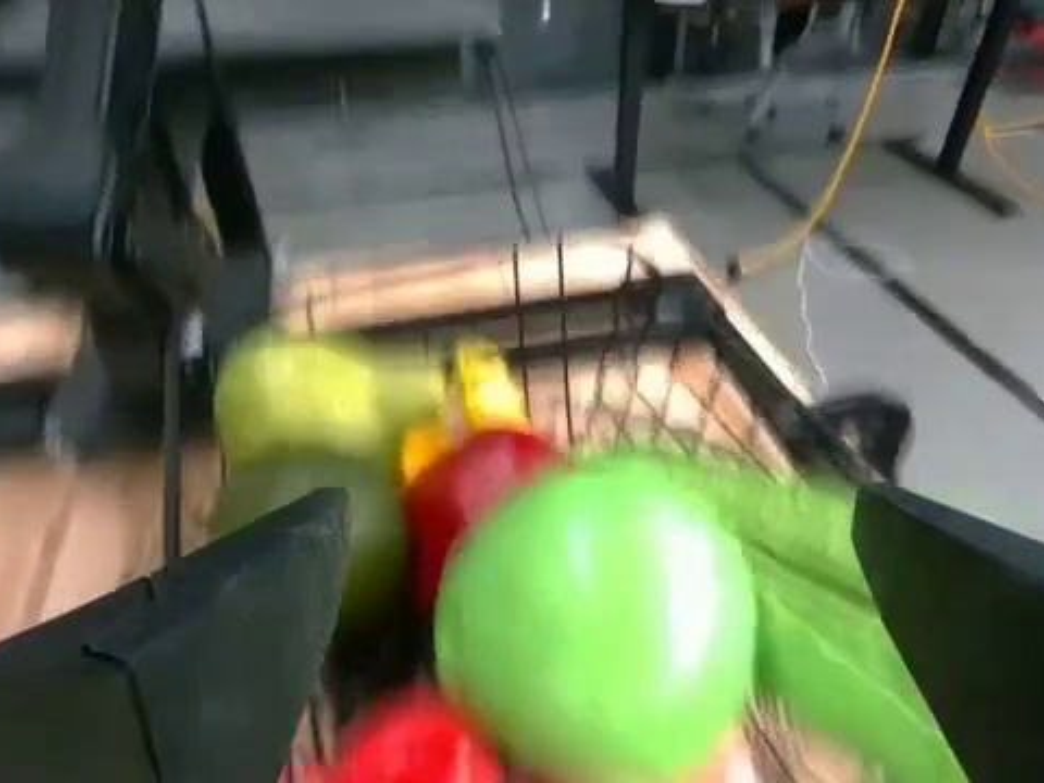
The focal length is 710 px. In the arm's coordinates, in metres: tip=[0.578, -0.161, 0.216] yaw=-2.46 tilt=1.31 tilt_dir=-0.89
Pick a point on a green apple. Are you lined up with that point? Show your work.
Green apple: pixel (594, 614)
Spot straight below the gripper: (600, 717)
Gap right in the picture ≈ -0.001 m
Gap up in the picture ≈ 0.015 m
Picture right, in the arm's axes = (cos(yaw), sin(yaw)) = (cos(-2.46), sin(-2.46)) = (-0.777, -0.630)
Picture up, in the arm's axes = (-sin(yaw), cos(yaw)) = (0.630, -0.777)
Move = gap right × picture right + gap up × picture up = -0.001 × (-0.777, -0.630) + 0.015 × (0.630, -0.777) = (0.010, -0.011) m
Target = tip + move = (0.578, -0.161) + (0.010, -0.011) = (0.588, -0.172) m
Distance to move = √(0.010² + (-0.011)²) = 0.015 m
Lined up (within 0.02 m)? 0.015 < 0.02, so yes
